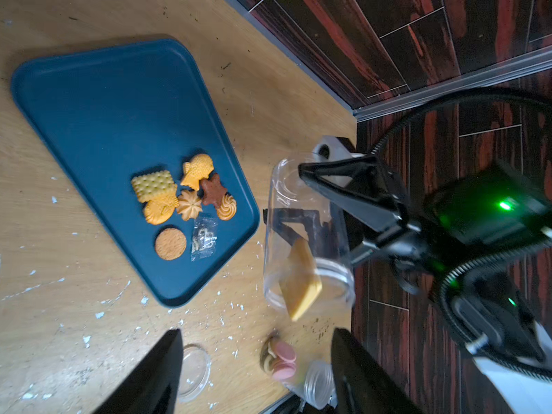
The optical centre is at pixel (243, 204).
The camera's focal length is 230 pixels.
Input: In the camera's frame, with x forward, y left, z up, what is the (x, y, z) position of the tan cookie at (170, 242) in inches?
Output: (12.7, 4.5, -1.7)
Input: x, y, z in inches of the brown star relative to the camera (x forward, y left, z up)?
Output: (14.1, 2.5, 1.3)
